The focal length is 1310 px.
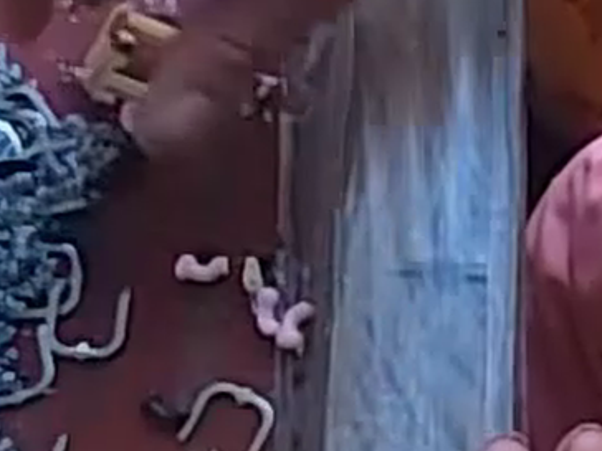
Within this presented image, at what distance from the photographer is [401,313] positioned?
0.936 ft

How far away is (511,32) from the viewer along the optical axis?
0.309 m

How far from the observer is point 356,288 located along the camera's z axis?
28.9cm

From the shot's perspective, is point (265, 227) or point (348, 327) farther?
point (265, 227)

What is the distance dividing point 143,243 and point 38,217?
0.026 m

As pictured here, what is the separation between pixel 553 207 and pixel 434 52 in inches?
5.47

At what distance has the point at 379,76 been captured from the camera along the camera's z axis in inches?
11.98

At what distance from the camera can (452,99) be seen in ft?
0.999

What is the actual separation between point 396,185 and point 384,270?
20mm

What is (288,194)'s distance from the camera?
12.62 inches

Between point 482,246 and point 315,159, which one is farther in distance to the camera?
point 315,159

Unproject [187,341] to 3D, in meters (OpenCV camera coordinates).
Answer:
(-0.026, 0.027, 0.307)

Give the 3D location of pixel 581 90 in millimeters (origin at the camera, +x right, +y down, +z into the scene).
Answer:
(196, -95, 908)

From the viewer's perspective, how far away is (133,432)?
0.989ft

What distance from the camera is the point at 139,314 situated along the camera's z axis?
31.1 cm

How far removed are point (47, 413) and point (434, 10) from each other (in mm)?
129

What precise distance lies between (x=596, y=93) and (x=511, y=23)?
612mm

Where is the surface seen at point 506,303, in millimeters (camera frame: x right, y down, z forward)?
(45, 17, 282)

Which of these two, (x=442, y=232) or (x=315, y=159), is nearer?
(x=442, y=232)

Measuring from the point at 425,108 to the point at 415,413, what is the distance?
72 mm

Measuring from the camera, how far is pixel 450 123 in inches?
11.90
